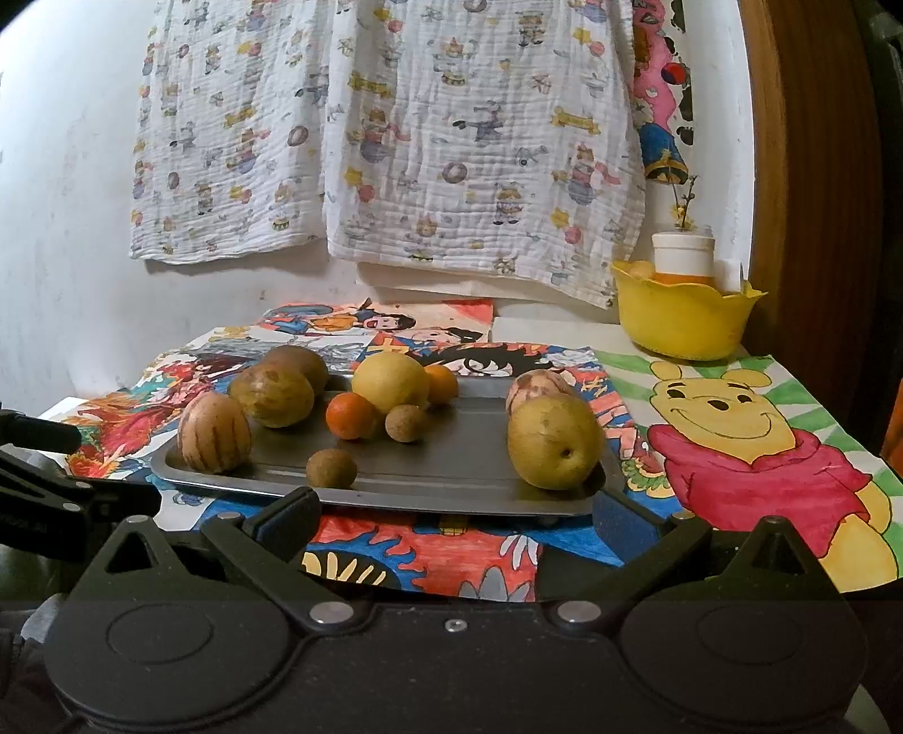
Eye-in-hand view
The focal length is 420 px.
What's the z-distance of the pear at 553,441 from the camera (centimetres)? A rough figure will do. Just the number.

21

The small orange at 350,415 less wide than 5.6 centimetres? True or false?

true

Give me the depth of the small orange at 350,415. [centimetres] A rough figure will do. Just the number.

29

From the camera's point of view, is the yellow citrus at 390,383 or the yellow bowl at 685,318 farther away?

yellow bowl

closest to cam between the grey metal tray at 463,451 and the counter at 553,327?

grey metal tray

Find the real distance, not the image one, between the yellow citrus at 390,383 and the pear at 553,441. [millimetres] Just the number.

140

